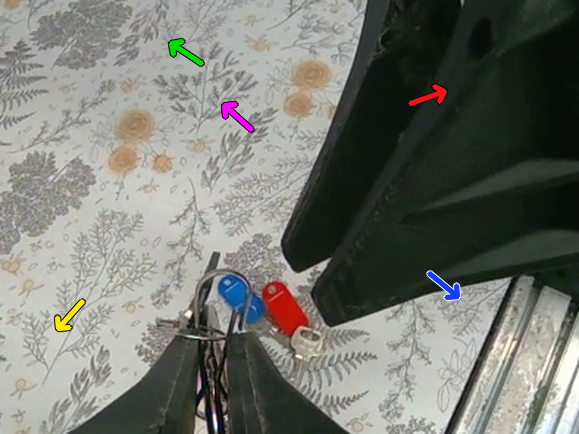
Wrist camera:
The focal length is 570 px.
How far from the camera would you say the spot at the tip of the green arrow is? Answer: 0.614 m
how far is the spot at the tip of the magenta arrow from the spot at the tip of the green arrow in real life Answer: 0.105 m
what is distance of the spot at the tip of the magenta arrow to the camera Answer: 0.572 m
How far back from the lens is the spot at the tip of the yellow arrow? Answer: 0.452 m
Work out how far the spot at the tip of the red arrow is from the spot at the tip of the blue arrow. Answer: 0.358 m
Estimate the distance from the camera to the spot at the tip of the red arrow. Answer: 0.140 m
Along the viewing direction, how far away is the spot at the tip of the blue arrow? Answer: 0.472 m
